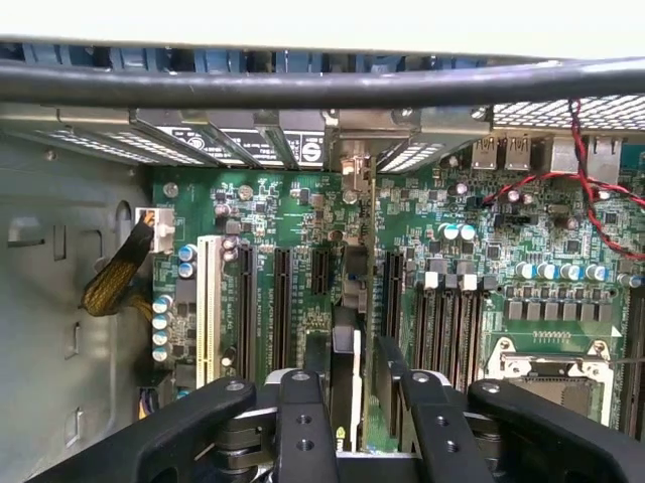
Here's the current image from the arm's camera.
What is the distance between the camera and the spot at pixel (263, 419)? Use cm. Round it. Format: JSON Answer: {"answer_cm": 10}
Which one is deeper in the image, the flat green motherboard near (293, 211) or the spot at pixel (397, 363)? Format: JSON Answer: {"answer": "flat green motherboard near (293, 211)"}
Report the depth value at the spot at pixel (307, 287). Use cm. Round it. Format: JSON Answer: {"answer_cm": 23}
Is it the case that the spot at pixel (70, 316) lies farther from the camera than the spot at pixel (598, 436)? Format: JSON Answer: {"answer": true}
What distance is there between the flat green motherboard near (293, 211) and the spot at pixel (70, 316)? Use cm. Round it. Format: JSON Answer: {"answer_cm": 12}
Depth-wise, which is further back, the spot at pixel (335, 59) or the spot at pixel (606, 18)? Format: JSON Answer: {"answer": "spot at pixel (335, 59)"}
dist the spot at pixel (598, 436) to the spot at pixel (307, 287)? Use cm. Round it. Format: JSON Answer: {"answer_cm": 16}
